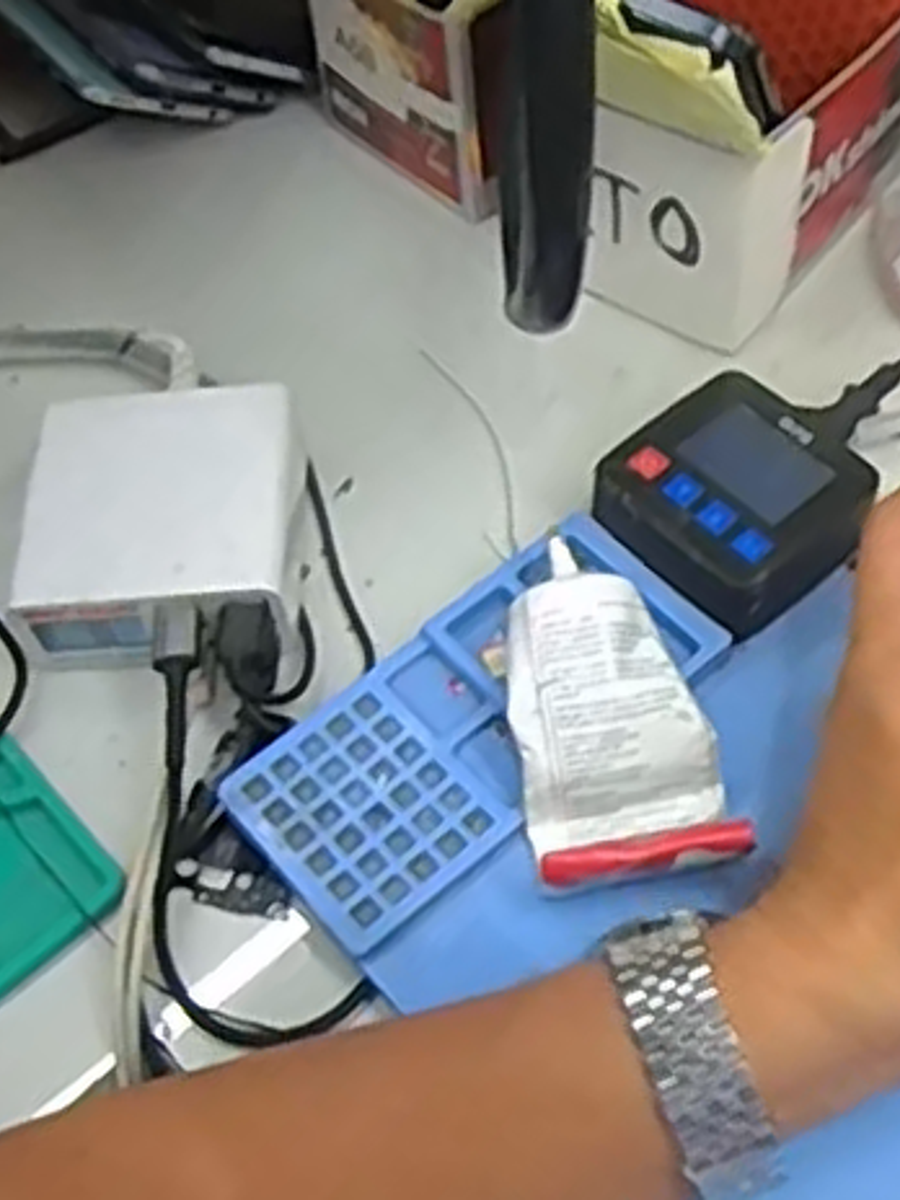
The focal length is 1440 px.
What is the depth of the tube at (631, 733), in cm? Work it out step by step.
Opposite edges: (558, 536), (620, 880)
Physical size ≈ 10.3 cm
Size in pixels = √((620 − 558)² + (880 − 536)²) = 350 px
Distance from the camera = focal length × physical size ÷ size in pixels = 1440 × 10.3 ÷ 350 = 42.4 cm
